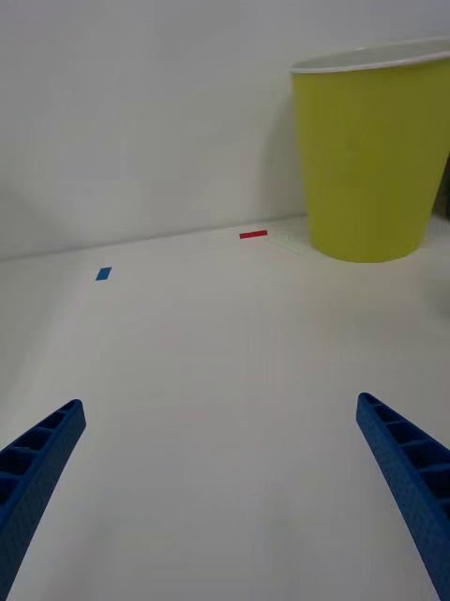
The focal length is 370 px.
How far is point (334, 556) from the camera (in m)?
0.211
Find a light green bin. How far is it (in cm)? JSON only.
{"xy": [371, 154], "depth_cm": 39.6}
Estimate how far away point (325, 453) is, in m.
0.270
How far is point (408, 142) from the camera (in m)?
0.383
